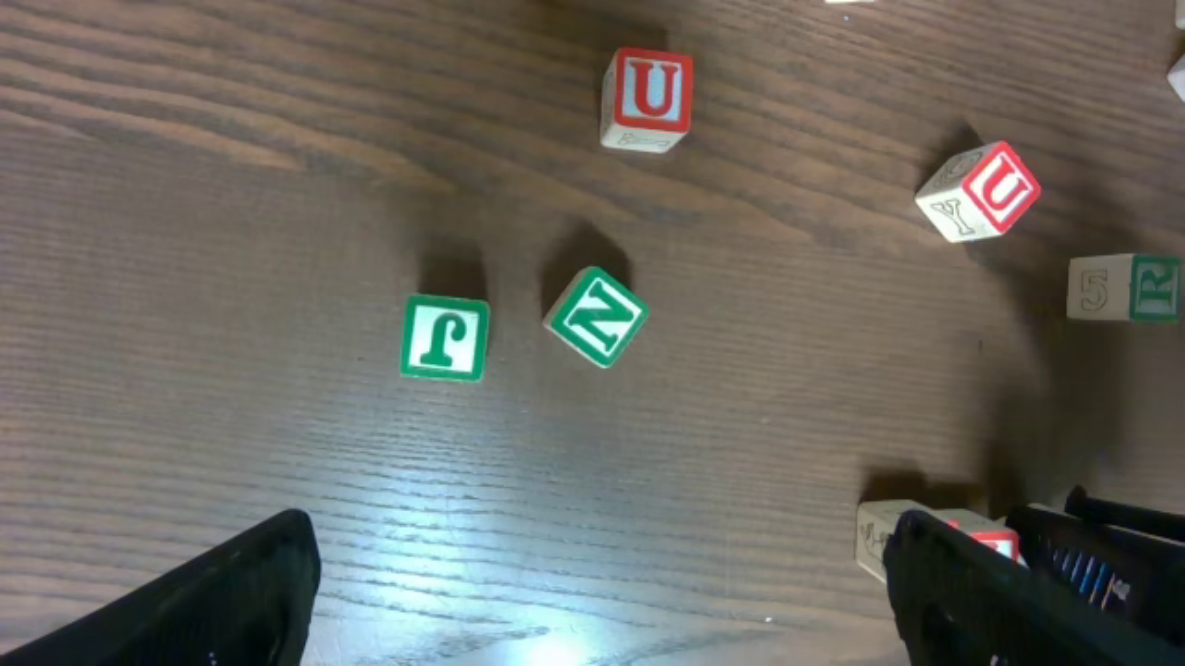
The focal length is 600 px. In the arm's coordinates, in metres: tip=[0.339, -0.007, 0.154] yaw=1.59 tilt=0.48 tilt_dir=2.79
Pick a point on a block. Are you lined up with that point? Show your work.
Block: pixel (982, 191)
Where the gripper would land: (523, 409)
Offset right in the picture ≈ 0.192 m
Offset up in the picture ≈ 0.094 m
Picture right, in the arm's axes = (cos(yaw), sin(yaw)) = (cos(1.59), sin(1.59)) = (-0.019, 1.000)
Picture up, in the arm's axes = (-sin(yaw), cos(yaw)) = (-1.000, -0.019)
Move = offset right × picture right + offset up × picture up = 0.192 × (-0.019, 1.000) + 0.094 × (-1.000, -0.019) = (-0.098, 0.190) m
Target = tip + move = (0.339, -0.007) + (-0.098, 0.190) = (0.241, 0.183) m
Distance to move = √((-0.098)² + 0.190²) = 0.214 m
Lined up (within 0.02 m)? 0.214 ≥ 0.02, so no
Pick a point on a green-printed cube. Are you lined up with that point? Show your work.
Green-printed cube: pixel (598, 313)
Where the gripper would land: (523, 409)
Offset right in the picture ≈ 0.027 m
Offset up in the picture ≈ 0.040 m
Picture right, in the arm's axes = (cos(yaw), sin(yaw)) = (cos(1.59), sin(1.59)) = (-0.019, 1.000)
Picture up, in the arm's axes = (-sin(yaw), cos(yaw)) = (-1.000, -0.019)
Move = offset right × picture right + offset up × picture up = 0.027 × (-0.019, 1.000) + 0.040 × (-1.000, -0.019) = (-0.041, 0.026) m
Target = tip + move = (0.339, -0.007) + (-0.041, 0.026) = (0.298, 0.019) m
Distance to move = √((-0.041)² + 0.026²) = 0.049 m
Lined up (within 0.02 m)? 0.049 ≥ 0.02, so no
